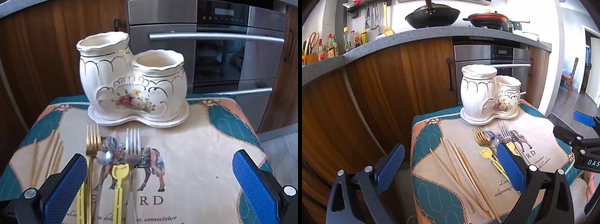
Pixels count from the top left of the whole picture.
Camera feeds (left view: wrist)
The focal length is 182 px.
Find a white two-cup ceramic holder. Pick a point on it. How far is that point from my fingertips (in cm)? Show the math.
Where the fingertips would meet: pixel (162, 153), depth: about 12.9 cm
White two-cup ceramic holder: pixel (134, 83), depth: about 26.4 cm
Forward = object depth - fingertip depth = 26.4 - 12.9 = 13.5 cm
Right of the fingertips: about -4.0 cm
Down from the fingertips: about -6.7 cm
Distance = sqrt(forward^2 + right^2 + down^2) = sqrt(13.5^2 + (-4.0)^2 + (-6.7)^2) = 15.6 cm
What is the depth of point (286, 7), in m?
0.508
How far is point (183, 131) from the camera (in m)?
0.305
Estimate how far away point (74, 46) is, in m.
0.477
